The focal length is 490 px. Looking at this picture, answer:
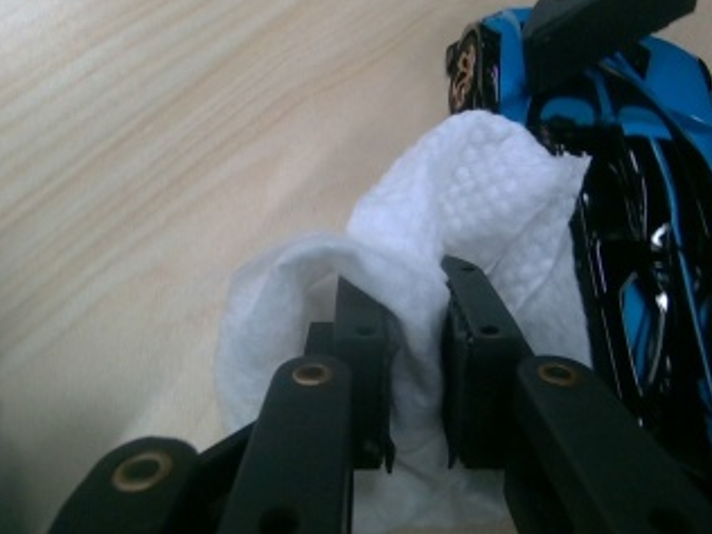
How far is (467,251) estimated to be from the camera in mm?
86

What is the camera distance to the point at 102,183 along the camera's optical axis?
117mm

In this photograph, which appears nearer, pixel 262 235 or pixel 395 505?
pixel 395 505

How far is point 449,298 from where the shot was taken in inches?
3.12

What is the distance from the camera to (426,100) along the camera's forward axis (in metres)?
0.143

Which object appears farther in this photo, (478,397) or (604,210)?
(604,210)

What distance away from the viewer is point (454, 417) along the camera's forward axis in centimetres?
7.4

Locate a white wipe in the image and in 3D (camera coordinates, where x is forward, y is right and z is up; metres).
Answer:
(424, 221), at (0.083, 0.012, 0.008)

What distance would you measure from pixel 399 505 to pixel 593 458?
43mm

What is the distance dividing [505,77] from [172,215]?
0.086 m

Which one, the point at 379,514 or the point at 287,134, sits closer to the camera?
the point at 379,514

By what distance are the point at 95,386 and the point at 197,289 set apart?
0.028 m

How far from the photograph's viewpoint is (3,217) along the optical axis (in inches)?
4.35

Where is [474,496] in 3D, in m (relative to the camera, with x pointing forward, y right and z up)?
(0.083, 0.020, -0.039)

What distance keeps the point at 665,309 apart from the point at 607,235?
18mm

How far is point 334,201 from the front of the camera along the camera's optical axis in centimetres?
12.6

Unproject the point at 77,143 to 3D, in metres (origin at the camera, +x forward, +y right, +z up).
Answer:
(0.120, -0.068, 0.031)

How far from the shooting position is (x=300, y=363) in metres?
0.067

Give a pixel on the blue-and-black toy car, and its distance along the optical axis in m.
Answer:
(674, 253), 0.094 m
